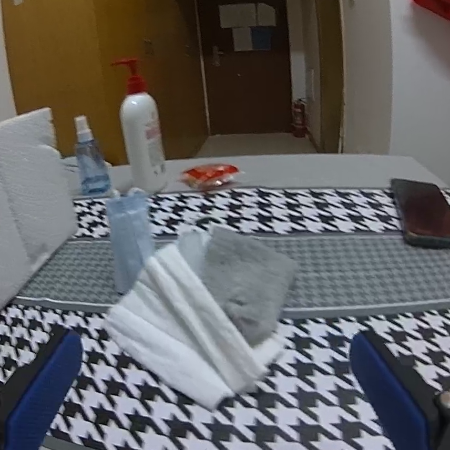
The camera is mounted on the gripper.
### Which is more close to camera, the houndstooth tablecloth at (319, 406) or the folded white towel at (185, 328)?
The houndstooth tablecloth.

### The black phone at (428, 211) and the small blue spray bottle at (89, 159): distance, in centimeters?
Approx. 48.9cm.

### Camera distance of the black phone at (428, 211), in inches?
Approx. 12.7in.

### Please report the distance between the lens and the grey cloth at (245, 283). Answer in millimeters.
Approx. 226mm.

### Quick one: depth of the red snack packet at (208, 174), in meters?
Approx. 0.444m.

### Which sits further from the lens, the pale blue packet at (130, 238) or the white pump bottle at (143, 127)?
The white pump bottle.

